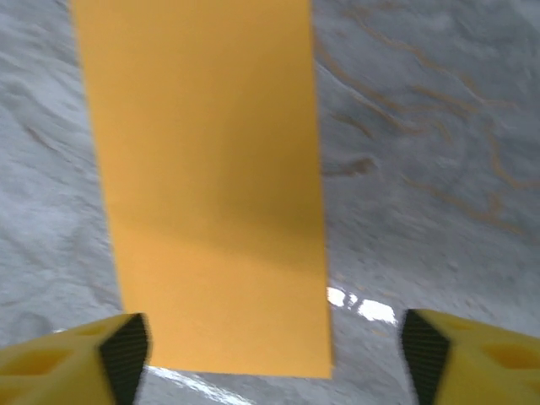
Does the extended centerline of the gripper come within 2.3 cm of the paper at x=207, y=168? (Y/N)
Answer:
N
Estimate how far from the lens the paper is. [cm]
Answer:
Somewhere near 13.3 cm.
